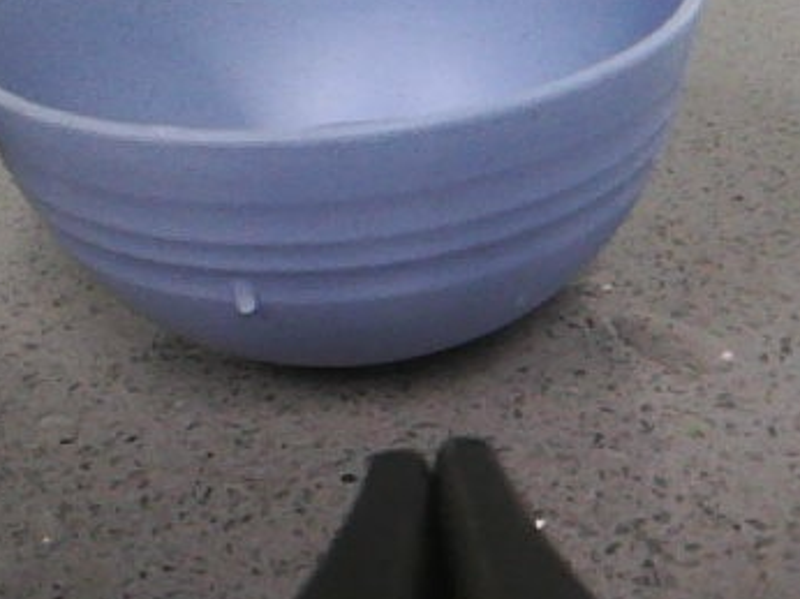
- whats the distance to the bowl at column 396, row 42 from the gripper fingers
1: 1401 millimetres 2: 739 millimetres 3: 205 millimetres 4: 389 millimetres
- 3
